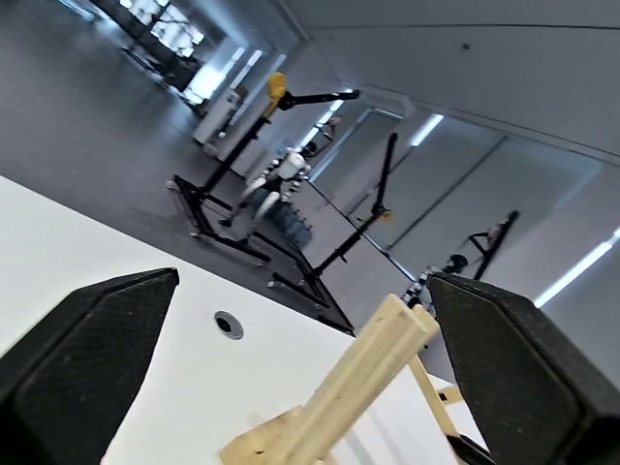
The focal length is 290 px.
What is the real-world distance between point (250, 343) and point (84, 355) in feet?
1.439

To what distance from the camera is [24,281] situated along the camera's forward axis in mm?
283

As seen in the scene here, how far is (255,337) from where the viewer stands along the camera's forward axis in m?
0.499

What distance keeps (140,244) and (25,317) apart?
0.710ft

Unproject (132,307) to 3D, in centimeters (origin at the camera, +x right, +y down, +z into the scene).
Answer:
(-4.6, 1.4, 7.7)

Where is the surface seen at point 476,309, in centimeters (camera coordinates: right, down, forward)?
(4.1, 1.4, 7.3)

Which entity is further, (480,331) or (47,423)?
(480,331)

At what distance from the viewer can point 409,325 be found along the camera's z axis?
23.1cm

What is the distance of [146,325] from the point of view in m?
0.083

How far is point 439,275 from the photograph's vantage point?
0.094 meters

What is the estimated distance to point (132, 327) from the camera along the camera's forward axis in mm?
77

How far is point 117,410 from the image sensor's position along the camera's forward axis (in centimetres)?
7.1

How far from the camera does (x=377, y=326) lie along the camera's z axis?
0.240 meters

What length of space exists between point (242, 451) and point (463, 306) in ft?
0.951

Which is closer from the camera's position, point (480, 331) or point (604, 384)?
point (604, 384)

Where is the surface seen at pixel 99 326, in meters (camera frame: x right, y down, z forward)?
(-0.046, 0.016, 0.064)

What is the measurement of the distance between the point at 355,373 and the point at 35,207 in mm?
426

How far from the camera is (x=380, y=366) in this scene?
9.34 inches

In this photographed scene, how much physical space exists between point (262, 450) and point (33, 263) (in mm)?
303

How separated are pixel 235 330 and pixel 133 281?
1.369 ft
